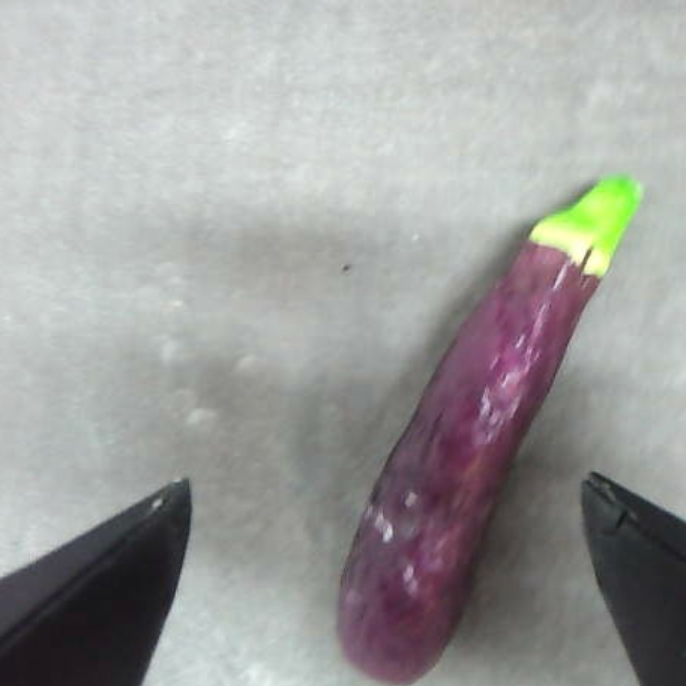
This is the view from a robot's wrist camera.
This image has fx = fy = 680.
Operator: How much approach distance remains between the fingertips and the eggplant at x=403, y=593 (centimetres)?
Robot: It's 5.3 centimetres.
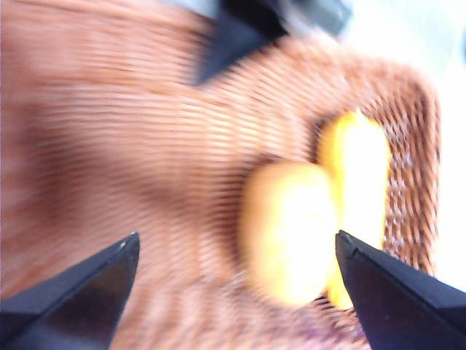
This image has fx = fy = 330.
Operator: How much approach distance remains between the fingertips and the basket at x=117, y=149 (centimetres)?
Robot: It's 8.3 centimetres.
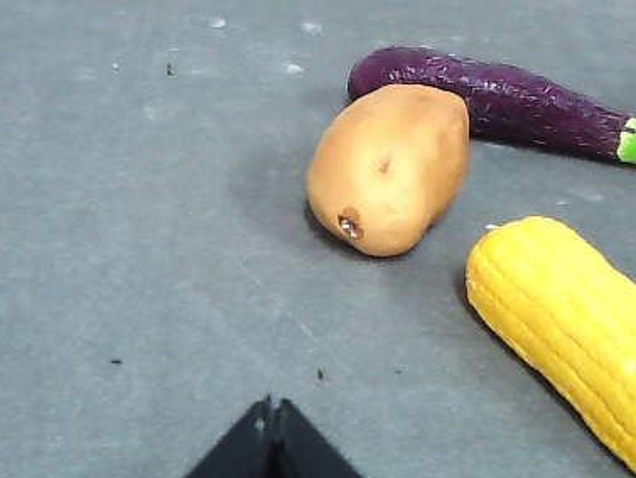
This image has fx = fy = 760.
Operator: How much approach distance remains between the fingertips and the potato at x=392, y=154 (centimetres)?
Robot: It's 18.4 centimetres.
